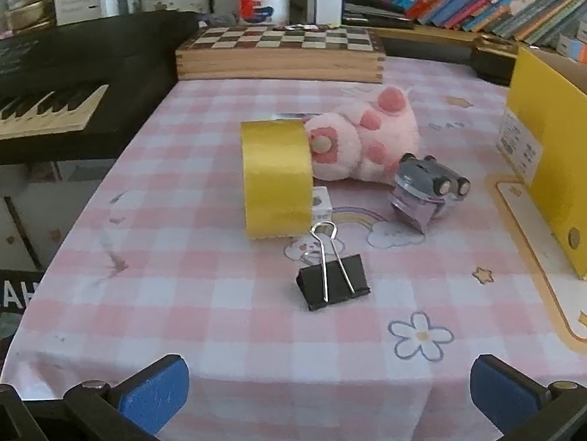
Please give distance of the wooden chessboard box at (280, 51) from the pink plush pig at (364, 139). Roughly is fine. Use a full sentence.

The straight-line distance between the wooden chessboard box and the pink plush pig is 28 cm.

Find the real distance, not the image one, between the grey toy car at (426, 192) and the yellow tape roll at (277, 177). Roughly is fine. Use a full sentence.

A straight line from the grey toy car to the yellow tape roll would be 11 cm long.

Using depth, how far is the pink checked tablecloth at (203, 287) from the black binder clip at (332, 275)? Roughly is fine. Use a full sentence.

The vector from the pink checked tablecloth to the black binder clip has a length of 9 cm.

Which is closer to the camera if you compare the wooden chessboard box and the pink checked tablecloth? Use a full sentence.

Looking at the wooden chessboard box and the pink checked tablecloth, the camera sits closer to the pink checked tablecloth.

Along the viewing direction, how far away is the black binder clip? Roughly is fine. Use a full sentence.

The distance between the lens and the black binder clip is 28 cm.

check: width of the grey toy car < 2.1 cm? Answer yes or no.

no

